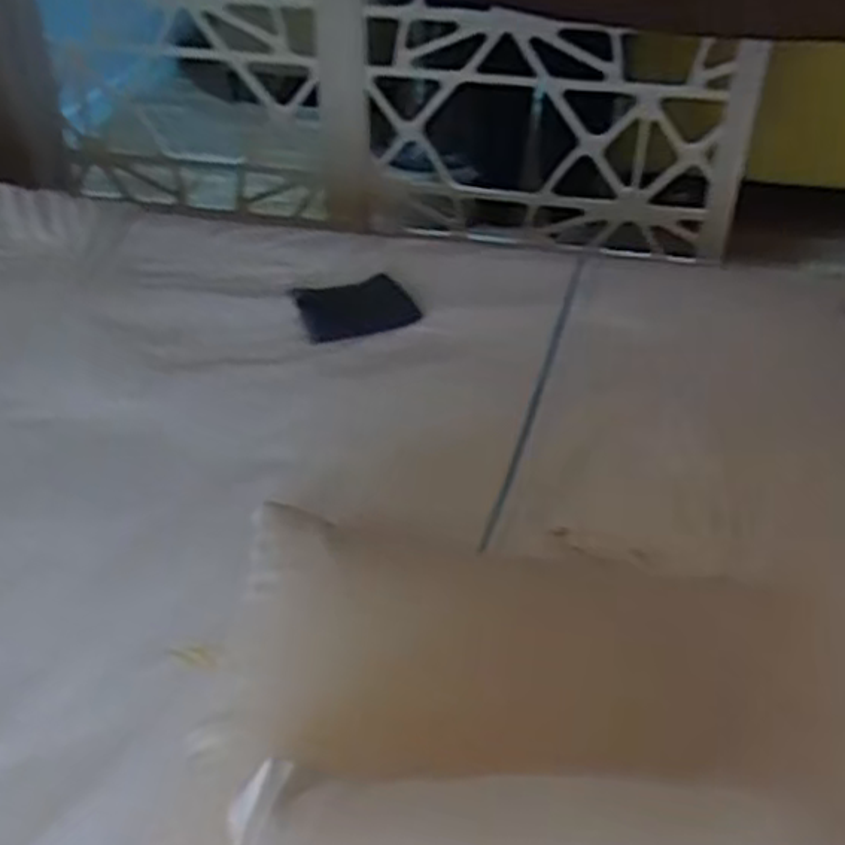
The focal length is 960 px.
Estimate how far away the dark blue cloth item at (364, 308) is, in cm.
129.2
